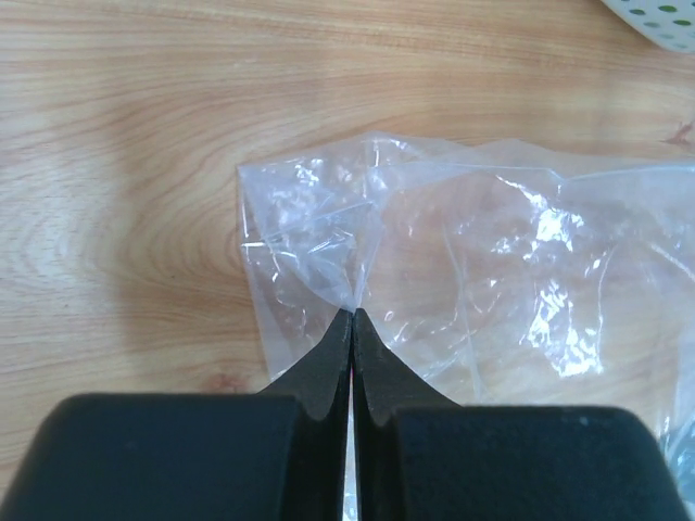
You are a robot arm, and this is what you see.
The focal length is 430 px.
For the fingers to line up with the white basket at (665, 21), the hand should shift 5 inches right.
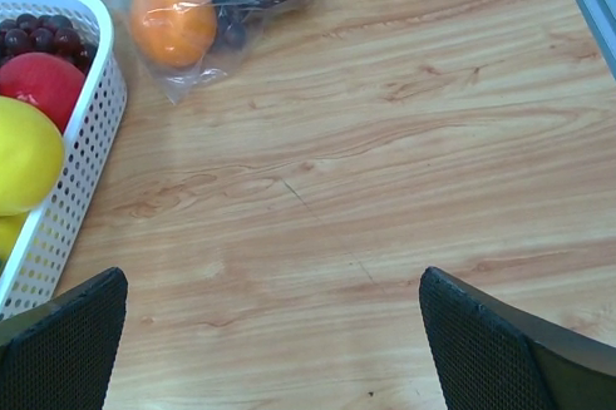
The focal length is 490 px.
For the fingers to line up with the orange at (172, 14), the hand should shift 3 inches left.
